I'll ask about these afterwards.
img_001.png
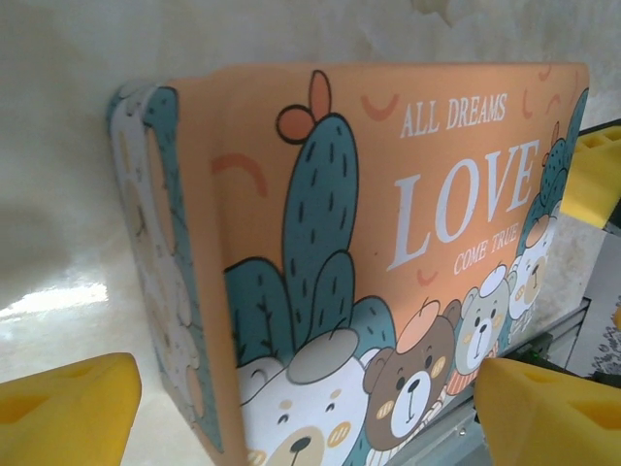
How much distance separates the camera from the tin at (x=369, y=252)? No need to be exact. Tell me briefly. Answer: Roughly 4 inches from the viewpoint.
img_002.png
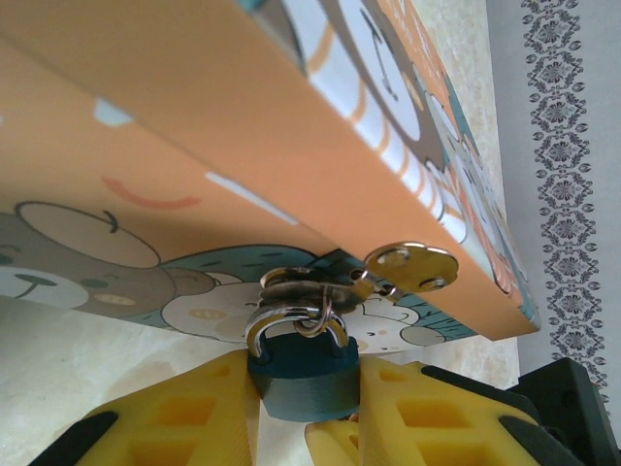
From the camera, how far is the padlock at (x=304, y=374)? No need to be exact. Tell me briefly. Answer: Maybe 3 inches.
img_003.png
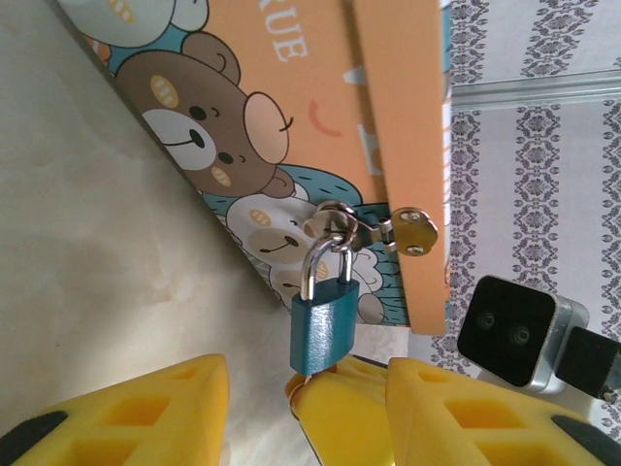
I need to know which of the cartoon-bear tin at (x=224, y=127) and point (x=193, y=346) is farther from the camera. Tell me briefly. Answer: Point (x=193, y=346).
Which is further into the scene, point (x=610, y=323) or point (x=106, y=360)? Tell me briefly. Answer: Point (x=610, y=323).
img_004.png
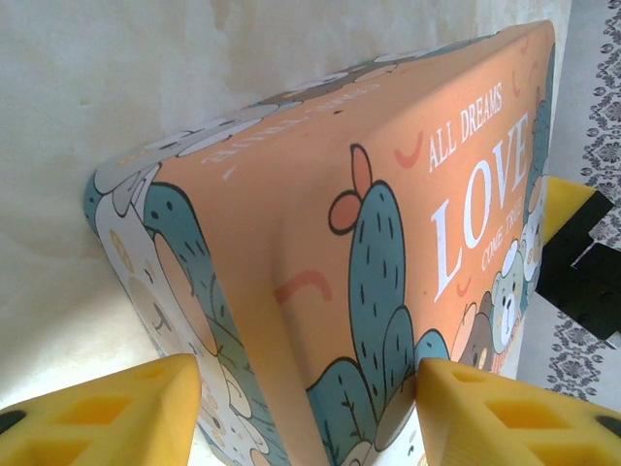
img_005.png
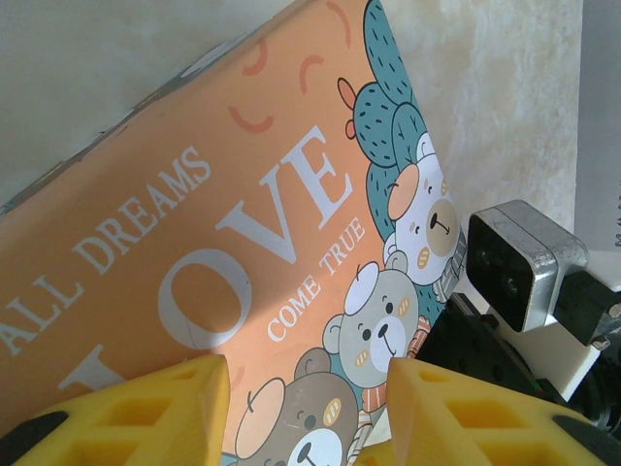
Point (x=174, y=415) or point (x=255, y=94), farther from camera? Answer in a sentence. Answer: Point (x=255, y=94) is deeper.
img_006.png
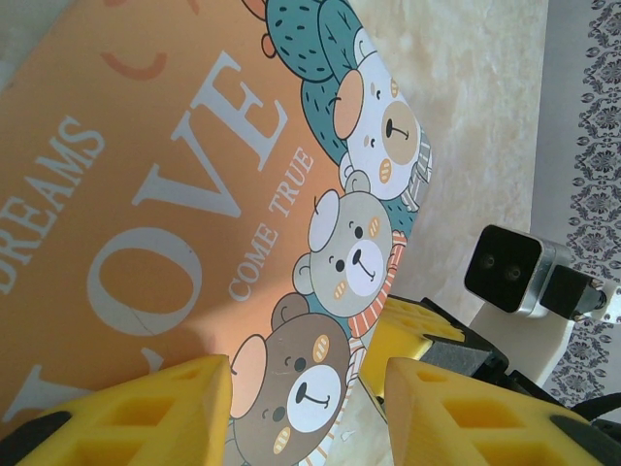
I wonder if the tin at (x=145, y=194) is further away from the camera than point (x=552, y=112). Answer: Nope.
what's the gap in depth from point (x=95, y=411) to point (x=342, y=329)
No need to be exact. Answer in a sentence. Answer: My estimate is 3 inches.
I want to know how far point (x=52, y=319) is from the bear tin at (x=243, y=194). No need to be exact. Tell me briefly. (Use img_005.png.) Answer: Estimated: 2 inches.
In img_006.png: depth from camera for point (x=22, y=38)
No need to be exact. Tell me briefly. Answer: Approximately 5 inches.
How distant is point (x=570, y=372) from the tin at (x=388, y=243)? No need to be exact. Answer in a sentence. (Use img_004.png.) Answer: I get 30 inches.
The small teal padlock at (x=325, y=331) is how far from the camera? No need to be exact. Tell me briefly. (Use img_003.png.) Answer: 4 inches from the camera.
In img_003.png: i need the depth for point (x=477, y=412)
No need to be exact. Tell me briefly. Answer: Depth: 3 inches.
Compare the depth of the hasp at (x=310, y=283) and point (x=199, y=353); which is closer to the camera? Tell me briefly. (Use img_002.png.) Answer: The hasp at (x=310, y=283), I think.
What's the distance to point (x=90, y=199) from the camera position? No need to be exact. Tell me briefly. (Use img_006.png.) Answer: About 3 inches from the camera.
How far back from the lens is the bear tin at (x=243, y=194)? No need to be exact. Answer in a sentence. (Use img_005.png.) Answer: It's 4 inches away.
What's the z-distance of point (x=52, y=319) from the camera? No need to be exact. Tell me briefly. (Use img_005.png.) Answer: 3 inches from the camera.
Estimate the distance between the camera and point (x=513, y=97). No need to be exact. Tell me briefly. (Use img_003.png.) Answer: 28 inches, roughly.
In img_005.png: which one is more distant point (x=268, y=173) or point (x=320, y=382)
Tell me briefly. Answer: Point (x=320, y=382), I'd say.
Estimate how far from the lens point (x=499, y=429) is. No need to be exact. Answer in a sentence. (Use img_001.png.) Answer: Point (x=499, y=429) sits about 3 inches away.
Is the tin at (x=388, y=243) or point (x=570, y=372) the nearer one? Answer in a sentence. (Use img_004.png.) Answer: The closer one is the tin at (x=388, y=243).
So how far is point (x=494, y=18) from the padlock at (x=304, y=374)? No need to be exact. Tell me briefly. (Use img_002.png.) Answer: Around 28 inches.
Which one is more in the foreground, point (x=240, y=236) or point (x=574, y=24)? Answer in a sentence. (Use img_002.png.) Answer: Pretty sure it's point (x=240, y=236).
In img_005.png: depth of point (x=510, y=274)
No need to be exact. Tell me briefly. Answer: Around 6 inches.
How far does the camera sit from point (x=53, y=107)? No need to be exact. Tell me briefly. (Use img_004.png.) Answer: About 4 inches.
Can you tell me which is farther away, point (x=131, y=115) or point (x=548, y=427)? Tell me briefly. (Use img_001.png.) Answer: point (x=131, y=115)
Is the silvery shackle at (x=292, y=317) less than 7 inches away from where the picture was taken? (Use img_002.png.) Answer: Yep.
